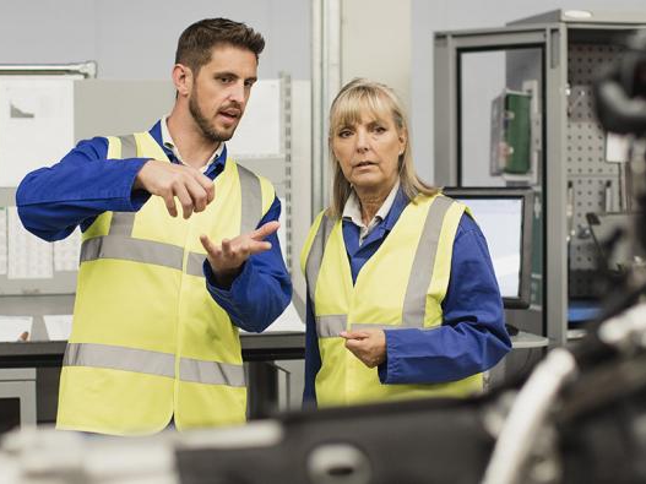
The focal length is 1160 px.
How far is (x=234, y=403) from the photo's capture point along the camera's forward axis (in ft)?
7.24

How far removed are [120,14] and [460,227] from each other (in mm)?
3771

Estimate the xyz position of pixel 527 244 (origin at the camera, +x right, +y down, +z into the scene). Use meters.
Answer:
(0.56, 0.01, 3.16)

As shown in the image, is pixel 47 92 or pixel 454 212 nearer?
pixel 454 212

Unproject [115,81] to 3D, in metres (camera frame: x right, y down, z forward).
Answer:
(-0.61, -0.47, 3.40)

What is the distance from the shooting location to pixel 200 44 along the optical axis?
2.28 m

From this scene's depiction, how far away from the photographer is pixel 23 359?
2748 mm

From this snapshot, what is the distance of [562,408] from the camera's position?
40cm

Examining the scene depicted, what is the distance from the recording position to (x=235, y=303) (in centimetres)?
203

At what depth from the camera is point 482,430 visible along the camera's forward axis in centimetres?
42

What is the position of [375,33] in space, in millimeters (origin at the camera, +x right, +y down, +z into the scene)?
(139, -550, 3067)

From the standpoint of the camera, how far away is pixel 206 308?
2170mm

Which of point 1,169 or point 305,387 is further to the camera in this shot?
point 1,169

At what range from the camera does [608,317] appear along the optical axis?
424 mm

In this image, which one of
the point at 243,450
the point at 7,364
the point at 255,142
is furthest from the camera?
the point at 255,142

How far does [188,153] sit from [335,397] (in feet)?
1.82

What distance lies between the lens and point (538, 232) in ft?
11.3

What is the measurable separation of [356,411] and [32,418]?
252 cm

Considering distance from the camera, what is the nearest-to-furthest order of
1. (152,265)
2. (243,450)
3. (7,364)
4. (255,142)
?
(243,450) < (152,265) < (7,364) < (255,142)

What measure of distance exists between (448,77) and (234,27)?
130 cm

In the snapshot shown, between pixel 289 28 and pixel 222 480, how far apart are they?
5.41 metres

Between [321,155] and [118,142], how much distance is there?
46.8 inches

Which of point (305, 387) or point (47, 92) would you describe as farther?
point (47, 92)
